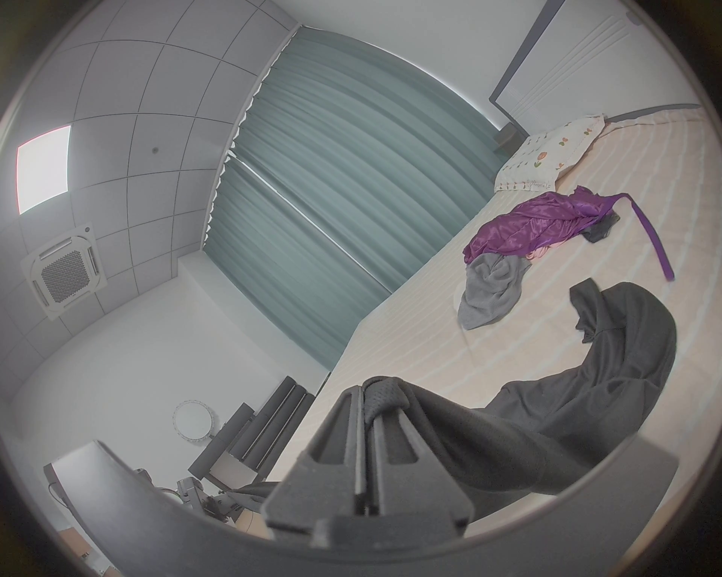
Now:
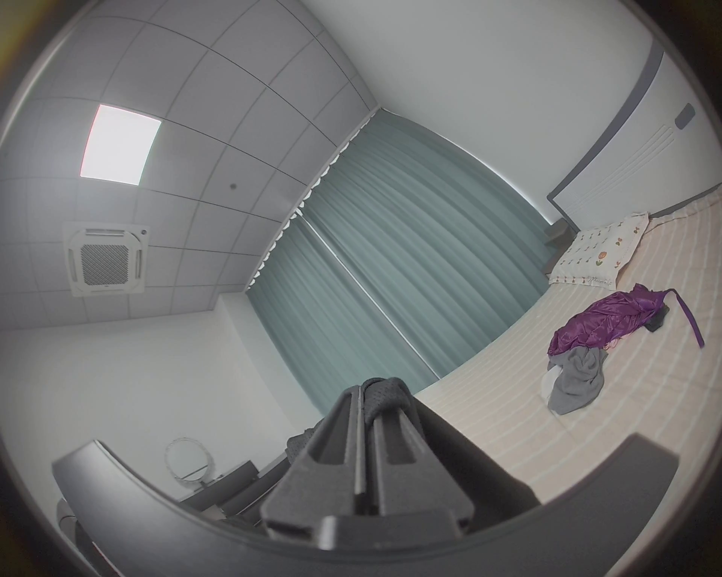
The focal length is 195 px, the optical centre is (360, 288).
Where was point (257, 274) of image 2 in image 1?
[208, 228]
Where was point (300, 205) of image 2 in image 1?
[231, 146]
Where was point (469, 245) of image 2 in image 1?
[407, 156]
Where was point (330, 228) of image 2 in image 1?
[264, 162]
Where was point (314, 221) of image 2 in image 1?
[248, 159]
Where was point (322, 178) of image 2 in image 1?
[247, 112]
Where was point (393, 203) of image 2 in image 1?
[323, 123]
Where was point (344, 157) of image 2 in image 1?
[267, 84]
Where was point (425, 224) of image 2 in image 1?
[358, 140]
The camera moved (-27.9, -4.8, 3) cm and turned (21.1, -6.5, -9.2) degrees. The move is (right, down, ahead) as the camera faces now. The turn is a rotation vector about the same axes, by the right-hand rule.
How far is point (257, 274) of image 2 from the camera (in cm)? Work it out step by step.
Same point in image 1: (208, 228)
Lens distortion: too large to triangulate
Depth by eye: about 281.8 cm
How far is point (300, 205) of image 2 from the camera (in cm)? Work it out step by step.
Same point in image 1: (231, 146)
Lens distortion: too large to triangulate
Depth by eye: about 239.0 cm
